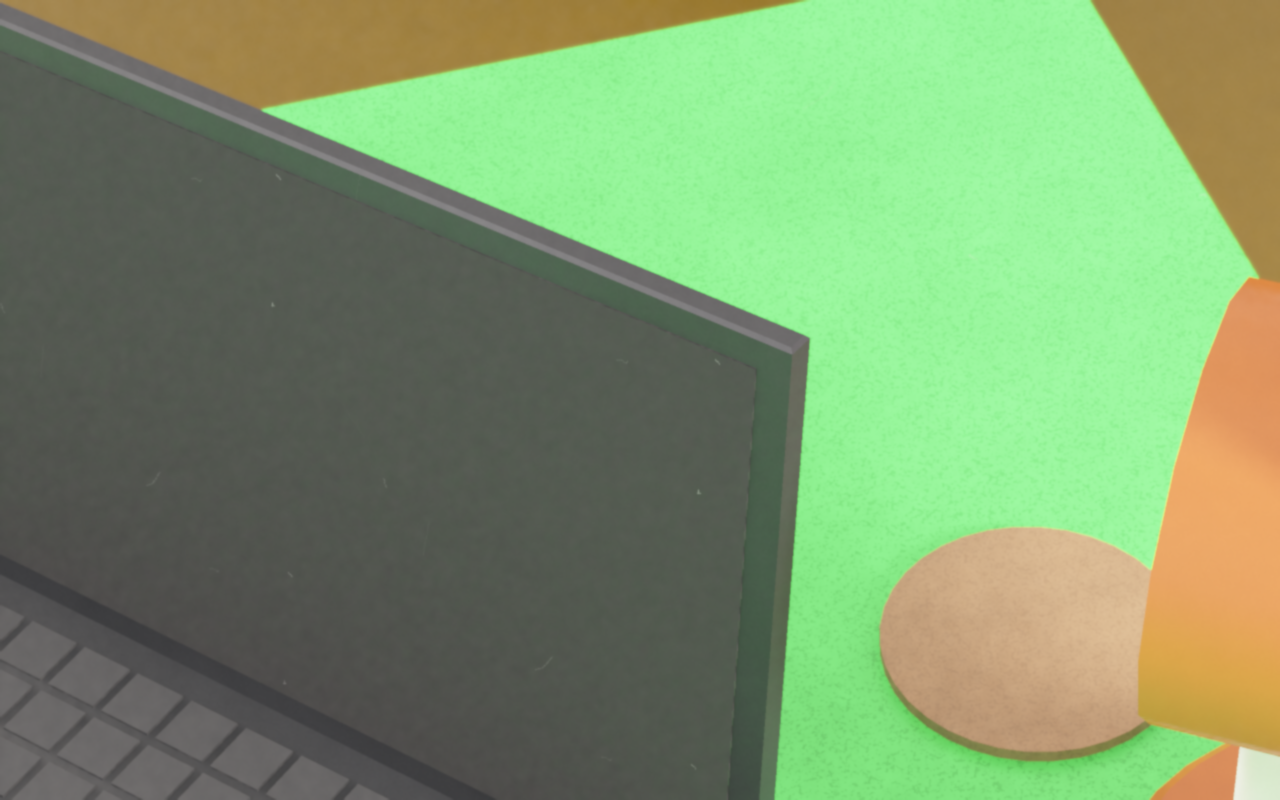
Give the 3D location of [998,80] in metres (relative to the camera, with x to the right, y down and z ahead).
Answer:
(0.118, -0.105, 1.239)

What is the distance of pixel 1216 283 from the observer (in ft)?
3.815

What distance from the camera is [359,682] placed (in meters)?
1.002

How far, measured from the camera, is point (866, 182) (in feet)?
3.948

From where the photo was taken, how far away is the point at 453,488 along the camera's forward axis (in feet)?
3.082

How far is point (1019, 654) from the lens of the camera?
1.048 metres

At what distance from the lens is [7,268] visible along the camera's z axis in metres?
0.997

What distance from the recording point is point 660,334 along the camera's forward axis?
0.870 m

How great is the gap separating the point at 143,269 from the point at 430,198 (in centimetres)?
10.7

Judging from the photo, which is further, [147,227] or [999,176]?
[999,176]

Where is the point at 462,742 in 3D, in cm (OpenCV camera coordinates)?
(-4.7, 9.0, 99.0)

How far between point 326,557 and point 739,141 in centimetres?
29.2

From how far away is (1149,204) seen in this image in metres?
1.191

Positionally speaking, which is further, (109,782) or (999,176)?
(999,176)

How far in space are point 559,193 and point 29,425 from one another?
0.782 ft

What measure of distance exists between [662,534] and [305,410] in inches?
4.28

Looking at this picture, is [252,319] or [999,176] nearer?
[252,319]

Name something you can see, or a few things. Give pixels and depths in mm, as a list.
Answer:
- coaster (1020, 643): 1051 mm
